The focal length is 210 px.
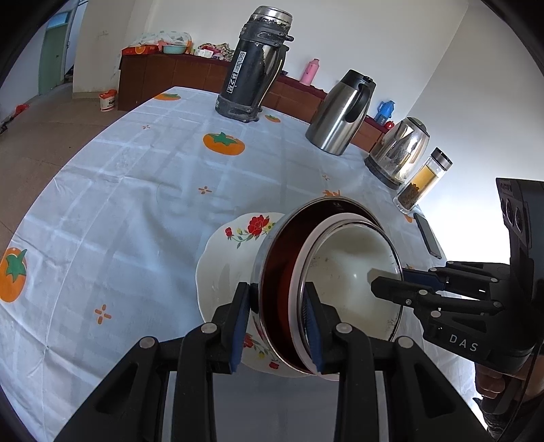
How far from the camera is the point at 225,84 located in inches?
16.71

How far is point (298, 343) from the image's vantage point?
0.322 ft

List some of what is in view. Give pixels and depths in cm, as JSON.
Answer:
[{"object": "steel jug", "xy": [340, 116], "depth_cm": 47.9}, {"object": "black flask", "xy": [255, 65], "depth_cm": 37.6}, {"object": "flowered plate", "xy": [224, 258], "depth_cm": 19.5}]

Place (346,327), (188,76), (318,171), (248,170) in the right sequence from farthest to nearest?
(188,76)
(318,171)
(248,170)
(346,327)

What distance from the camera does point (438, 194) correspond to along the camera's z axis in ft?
4.945

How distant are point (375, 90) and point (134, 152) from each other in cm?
273.2

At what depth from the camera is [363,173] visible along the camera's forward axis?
0.573 m

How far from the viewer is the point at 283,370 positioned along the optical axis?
143 millimetres

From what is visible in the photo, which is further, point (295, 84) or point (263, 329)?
point (295, 84)

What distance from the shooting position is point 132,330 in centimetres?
14.6

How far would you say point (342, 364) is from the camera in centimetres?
6.3

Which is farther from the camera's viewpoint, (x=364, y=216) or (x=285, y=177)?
(x=285, y=177)

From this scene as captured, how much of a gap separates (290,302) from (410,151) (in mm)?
670

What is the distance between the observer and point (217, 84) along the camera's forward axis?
167.5cm

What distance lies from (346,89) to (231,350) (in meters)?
0.595

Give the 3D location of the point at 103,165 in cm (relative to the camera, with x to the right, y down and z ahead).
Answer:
(-28.1, -11.3, 24.3)

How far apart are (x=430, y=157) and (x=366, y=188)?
215 mm

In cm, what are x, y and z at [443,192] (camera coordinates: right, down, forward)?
(157.1, -38.5, 145.4)
